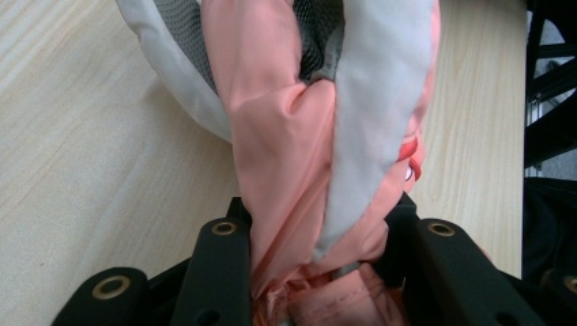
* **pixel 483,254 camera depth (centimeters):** 6
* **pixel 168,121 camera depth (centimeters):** 14
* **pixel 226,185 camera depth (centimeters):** 14
